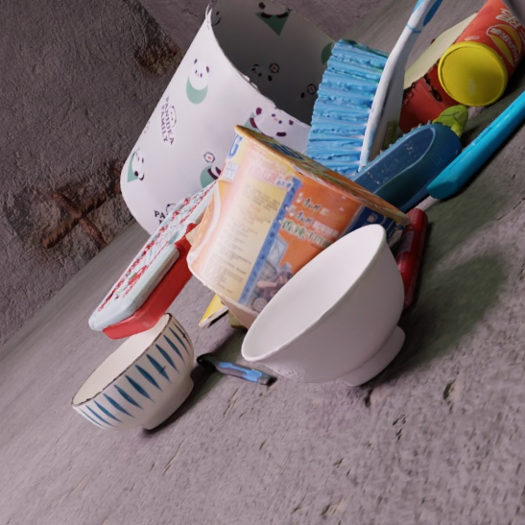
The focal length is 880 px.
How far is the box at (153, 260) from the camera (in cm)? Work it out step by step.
Edge pixels: (215, 183), (102, 332)
Actual span ~ 18.6 cm
Apparent span = sqrt((215 - 102)**2 + (332 - 183)**2) = 187 px
Distance from the camera = focal length * actual span / apparent span = 880 * 18.6 / 187 = 87.5 cm
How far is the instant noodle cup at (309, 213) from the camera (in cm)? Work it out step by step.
Edge pixels: (234, 130), (408, 223)
Actual span ~ 15.0 cm
Apparent span = sqrt((408 - 234)**2 + (223 - 130)**2) = 197 px
Distance from the camera = focal length * actual span / apparent span = 880 * 15.0 / 197 = 67.0 cm
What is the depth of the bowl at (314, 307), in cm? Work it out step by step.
Edge pixels: (243, 338), (404, 338)
Actual span ~ 10.2 cm
Apparent span = 404 - 243 = 161 px
Distance from the camera = focal length * actual span / apparent span = 880 * 10.2 / 161 = 55.8 cm
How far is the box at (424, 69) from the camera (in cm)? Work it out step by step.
Edge pixels: (476, 13), (402, 131)
Actual span ~ 15.9 cm
Apparent span = sqrt((476 - 402)**2 + (131 - 13)**2) = 139 px
Distance from the camera = focal length * actual span / apparent span = 880 * 15.9 / 139 = 100.7 cm
